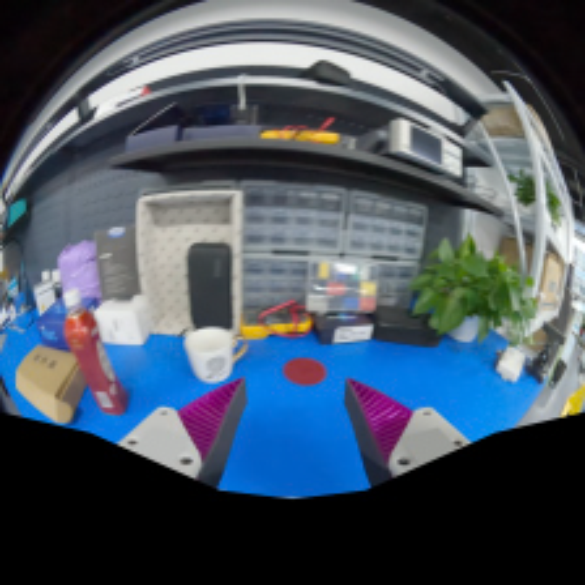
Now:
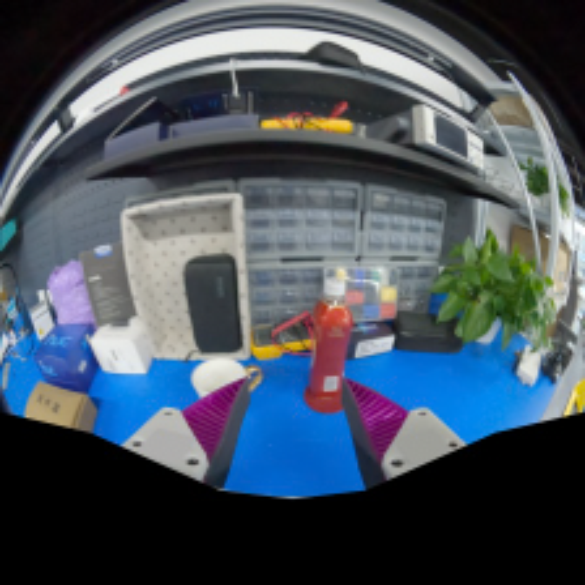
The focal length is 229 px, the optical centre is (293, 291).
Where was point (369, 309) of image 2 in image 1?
[349, 300]
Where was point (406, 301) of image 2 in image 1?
[387, 298]
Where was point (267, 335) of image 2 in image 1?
[256, 317]
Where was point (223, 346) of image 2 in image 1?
[215, 319]
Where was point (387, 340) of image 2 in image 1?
[365, 329]
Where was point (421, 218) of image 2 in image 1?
[402, 221]
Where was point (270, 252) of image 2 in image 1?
[263, 244]
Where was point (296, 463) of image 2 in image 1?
[269, 424]
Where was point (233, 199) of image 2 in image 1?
[234, 195]
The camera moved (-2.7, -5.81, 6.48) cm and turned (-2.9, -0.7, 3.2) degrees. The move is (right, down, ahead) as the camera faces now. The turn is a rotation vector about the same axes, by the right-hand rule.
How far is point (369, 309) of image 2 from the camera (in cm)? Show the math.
In image 1: (349, 300)
Lens distortion: small
Corrected for the turn = (349, 300) rotated by (2.9, 0.7, -3.2) degrees = (352, 285)
Shift in y = 285 - 309 = -24 px
Pixels from centre = 285 - 291 = -6 px
Depth = (focal length · move down - pixels from centre · move ahead) / shift = (229 · (-5.81) - (-6) · 6.48) / (-24) = (-1330.49 - (-38.88)) / (-24) = -1291.61 / (-24) = 53.8 cm
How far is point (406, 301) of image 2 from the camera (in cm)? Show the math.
In image 1: (387, 298)
Lens distortion: too large to triangulate
Estimated depth ≈ 61.9 cm
